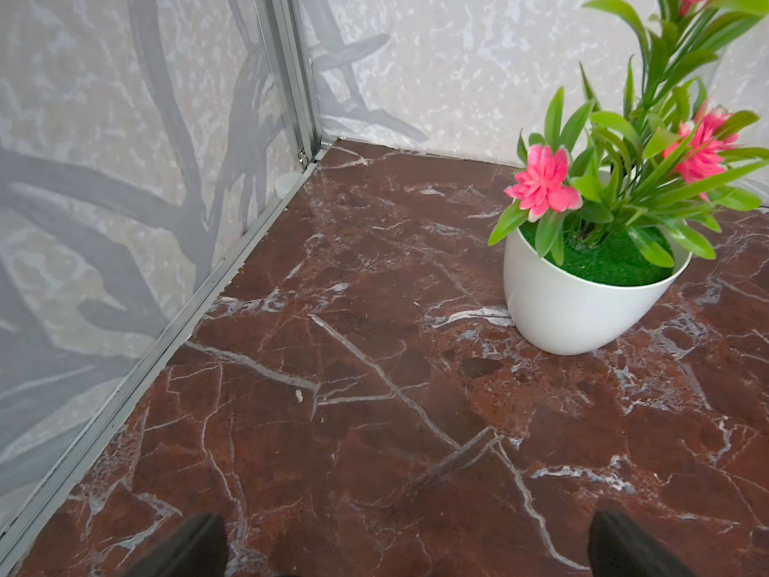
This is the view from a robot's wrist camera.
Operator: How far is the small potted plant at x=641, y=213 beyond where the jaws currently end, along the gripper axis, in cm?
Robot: Around 11.1 cm forward.
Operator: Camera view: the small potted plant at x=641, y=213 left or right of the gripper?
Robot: For the small potted plant at x=641, y=213, it's right.
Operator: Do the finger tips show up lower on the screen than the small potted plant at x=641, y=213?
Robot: Yes.
